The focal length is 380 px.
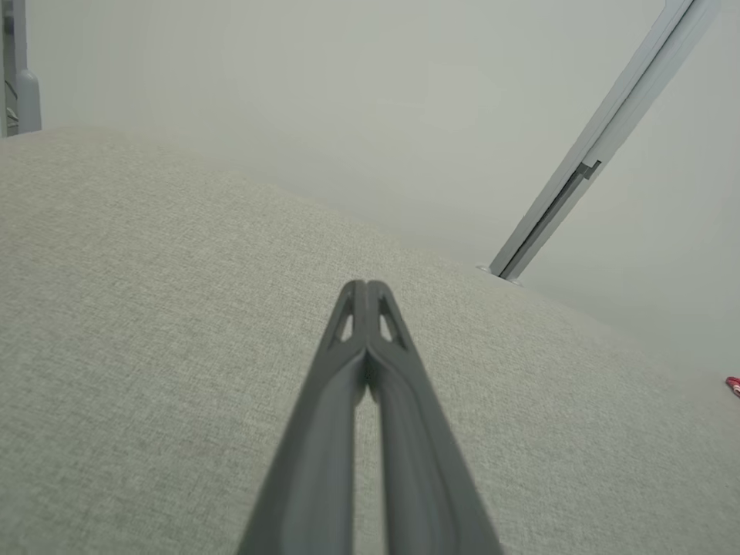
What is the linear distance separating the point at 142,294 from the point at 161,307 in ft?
0.052

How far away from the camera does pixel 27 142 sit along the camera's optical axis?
13.21 inches

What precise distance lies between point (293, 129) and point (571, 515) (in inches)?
26.69

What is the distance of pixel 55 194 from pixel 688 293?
99.2 cm

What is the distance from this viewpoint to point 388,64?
1.992ft

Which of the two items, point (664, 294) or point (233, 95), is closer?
point (233, 95)

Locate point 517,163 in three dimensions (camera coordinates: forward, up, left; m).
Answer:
(0.659, 0.203, -0.261)

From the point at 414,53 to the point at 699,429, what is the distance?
0.609 meters

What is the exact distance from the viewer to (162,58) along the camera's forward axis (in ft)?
2.155

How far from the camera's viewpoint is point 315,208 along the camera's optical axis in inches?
16.71

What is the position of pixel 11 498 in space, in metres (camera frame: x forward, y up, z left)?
(0.141, -0.085, 0.137)

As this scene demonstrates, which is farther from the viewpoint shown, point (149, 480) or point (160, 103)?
point (160, 103)

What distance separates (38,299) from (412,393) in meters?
0.234

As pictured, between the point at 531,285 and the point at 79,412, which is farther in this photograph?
the point at 531,285

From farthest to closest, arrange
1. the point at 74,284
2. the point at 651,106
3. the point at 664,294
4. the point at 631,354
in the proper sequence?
the point at 664,294 → the point at 651,106 → the point at 631,354 → the point at 74,284

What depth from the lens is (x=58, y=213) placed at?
0.872ft

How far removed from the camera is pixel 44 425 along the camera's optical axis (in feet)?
0.532

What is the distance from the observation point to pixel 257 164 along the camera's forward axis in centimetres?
73.6

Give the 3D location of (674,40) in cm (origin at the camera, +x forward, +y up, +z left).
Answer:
(52.7, 35.4, -45.4)

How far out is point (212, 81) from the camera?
0.666 meters

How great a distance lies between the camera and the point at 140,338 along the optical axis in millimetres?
210

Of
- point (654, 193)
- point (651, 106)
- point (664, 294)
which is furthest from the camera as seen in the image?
point (664, 294)

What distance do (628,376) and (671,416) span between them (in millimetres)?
47
